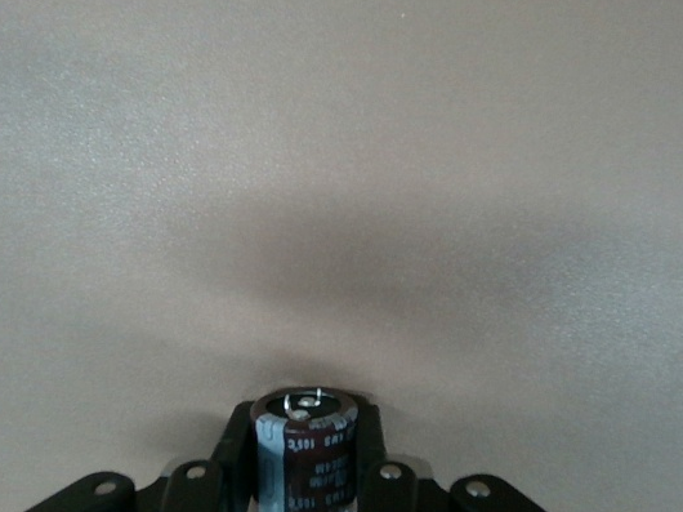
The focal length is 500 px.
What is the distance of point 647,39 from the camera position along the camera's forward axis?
0.151 meters

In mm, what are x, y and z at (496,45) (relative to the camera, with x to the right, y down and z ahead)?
(46, -63, 150)

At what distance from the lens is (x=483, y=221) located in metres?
0.154

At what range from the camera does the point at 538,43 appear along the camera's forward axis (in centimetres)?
15.0

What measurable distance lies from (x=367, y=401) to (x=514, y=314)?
0.054 metres

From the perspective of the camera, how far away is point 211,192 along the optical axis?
14.9 centimetres

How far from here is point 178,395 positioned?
154 millimetres

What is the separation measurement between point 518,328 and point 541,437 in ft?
0.123

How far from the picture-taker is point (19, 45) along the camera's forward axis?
143 millimetres

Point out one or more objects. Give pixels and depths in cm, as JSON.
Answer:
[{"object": "electrolytic capacitor", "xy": [304, 476], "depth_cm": 12.9}]

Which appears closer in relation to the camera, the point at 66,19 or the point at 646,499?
the point at 66,19

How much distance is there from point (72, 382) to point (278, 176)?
3.56 inches

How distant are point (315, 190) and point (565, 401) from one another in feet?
0.344

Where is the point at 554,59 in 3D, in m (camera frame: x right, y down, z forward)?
(0.064, -0.059, 0.151)

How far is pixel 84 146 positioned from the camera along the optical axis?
14.6cm

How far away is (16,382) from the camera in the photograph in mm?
152

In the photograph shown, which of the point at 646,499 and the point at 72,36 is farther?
the point at 646,499
